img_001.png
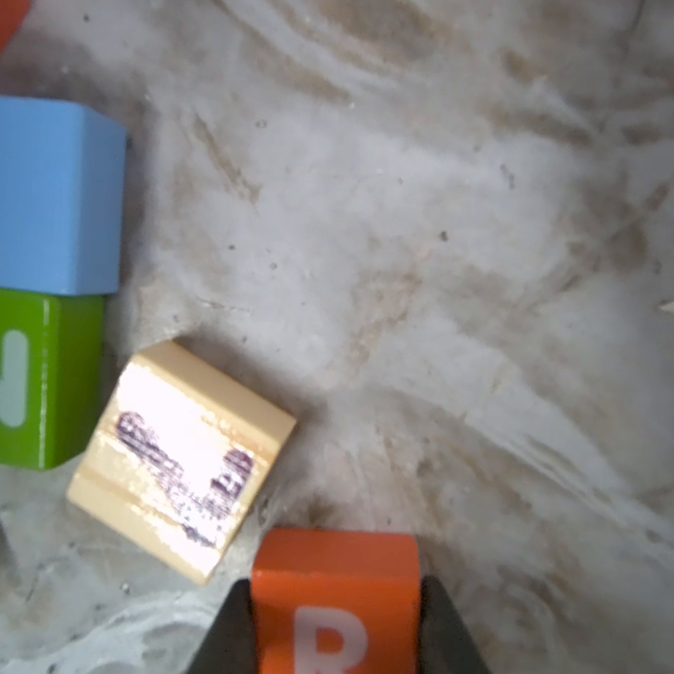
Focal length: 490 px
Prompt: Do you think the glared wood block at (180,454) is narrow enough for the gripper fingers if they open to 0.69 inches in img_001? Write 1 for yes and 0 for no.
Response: 0

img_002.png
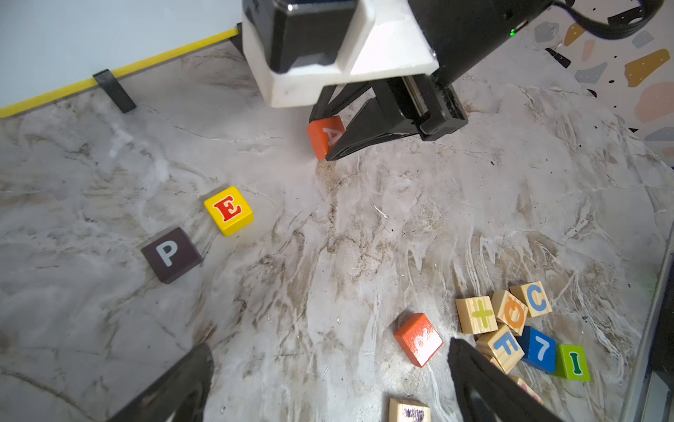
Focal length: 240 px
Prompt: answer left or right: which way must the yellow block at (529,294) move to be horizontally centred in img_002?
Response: left

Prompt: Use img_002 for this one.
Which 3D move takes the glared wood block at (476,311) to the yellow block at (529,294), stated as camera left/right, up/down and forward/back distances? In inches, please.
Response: right: 2.7 inches, up: 0.4 inches, forward: 0.8 inches

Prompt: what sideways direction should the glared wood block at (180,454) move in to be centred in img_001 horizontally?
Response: right

